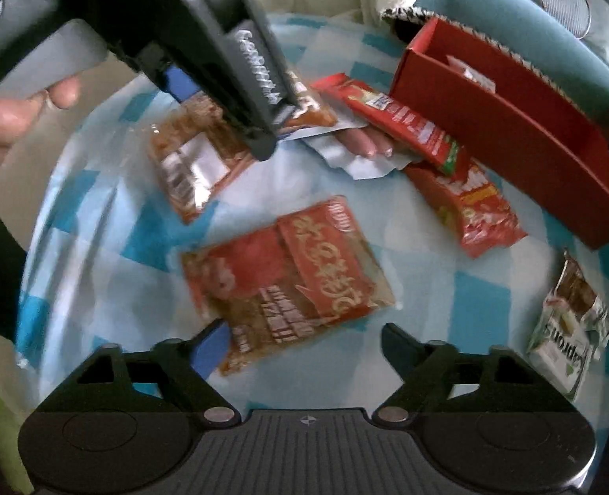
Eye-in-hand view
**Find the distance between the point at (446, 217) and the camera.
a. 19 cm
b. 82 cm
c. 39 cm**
a.

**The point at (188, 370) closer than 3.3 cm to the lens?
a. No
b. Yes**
a.

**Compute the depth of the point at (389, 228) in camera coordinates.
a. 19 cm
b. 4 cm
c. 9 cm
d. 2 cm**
a.

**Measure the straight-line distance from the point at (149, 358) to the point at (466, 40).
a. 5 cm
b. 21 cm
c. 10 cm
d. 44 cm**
d.

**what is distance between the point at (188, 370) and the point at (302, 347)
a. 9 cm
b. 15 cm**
a.

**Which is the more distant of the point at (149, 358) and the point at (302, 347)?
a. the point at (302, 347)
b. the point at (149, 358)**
a.

